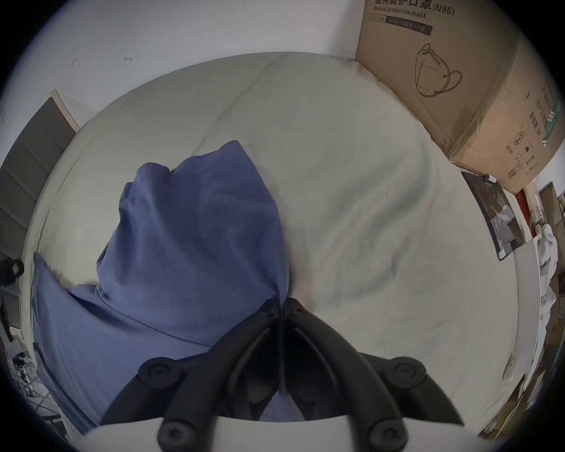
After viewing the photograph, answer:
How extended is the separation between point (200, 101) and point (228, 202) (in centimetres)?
24.7

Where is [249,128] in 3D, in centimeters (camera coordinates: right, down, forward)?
(-4.1, -12.2, 19.3)

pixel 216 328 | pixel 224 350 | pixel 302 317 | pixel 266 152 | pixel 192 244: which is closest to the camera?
pixel 224 350

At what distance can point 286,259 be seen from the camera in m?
0.12

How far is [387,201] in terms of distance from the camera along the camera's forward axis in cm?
14.9

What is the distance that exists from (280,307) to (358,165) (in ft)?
0.51

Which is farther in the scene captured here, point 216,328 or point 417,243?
point 417,243

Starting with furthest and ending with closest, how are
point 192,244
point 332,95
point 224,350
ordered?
point 332,95 → point 192,244 → point 224,350

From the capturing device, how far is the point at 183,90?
0.28 metres

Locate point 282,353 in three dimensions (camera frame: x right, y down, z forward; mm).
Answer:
(0, 72, 82)

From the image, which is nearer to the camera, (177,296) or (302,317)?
(302,317)

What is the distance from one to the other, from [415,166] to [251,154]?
0.20 metres

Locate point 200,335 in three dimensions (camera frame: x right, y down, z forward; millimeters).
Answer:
(-60, 81, 103)

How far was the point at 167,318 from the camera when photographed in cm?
10.5

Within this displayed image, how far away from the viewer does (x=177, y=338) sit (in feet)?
0.34

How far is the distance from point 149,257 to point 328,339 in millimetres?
147

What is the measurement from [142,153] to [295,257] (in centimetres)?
25.6

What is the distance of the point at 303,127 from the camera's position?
0.633ft

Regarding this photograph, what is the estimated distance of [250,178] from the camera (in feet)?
0.50

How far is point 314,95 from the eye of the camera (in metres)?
0.24

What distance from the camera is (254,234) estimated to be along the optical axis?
0.434ft

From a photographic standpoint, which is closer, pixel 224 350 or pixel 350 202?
pixel 224 350

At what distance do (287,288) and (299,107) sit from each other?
0.24 meters
